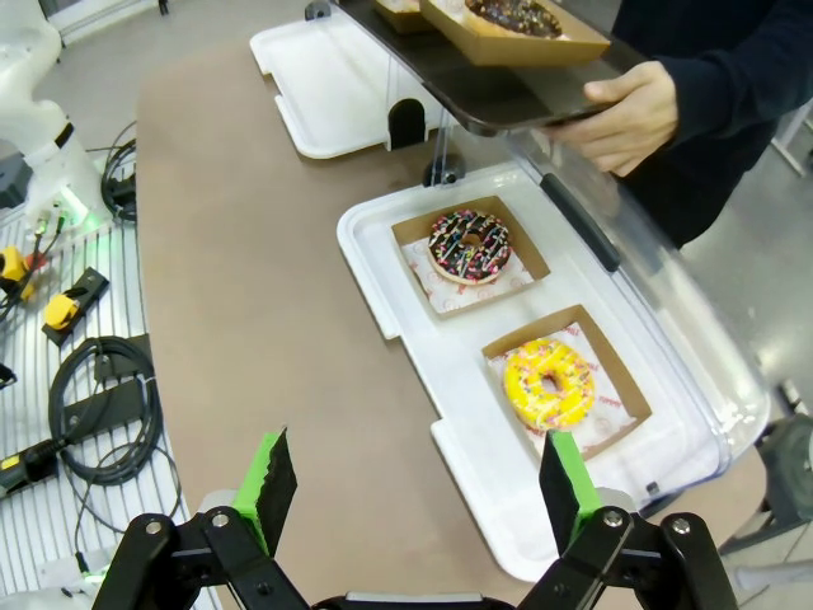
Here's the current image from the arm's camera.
- Would the right arm have the shorter reach to the yellow donut at 543,359, if arms stood at the photo's left and right edges?
= yes
- Moving your eyes downward from the top of the picture, which do you hit first: the yellow donut at 543,359 or the chocolate donut at 470,248?
= the chocolate donut
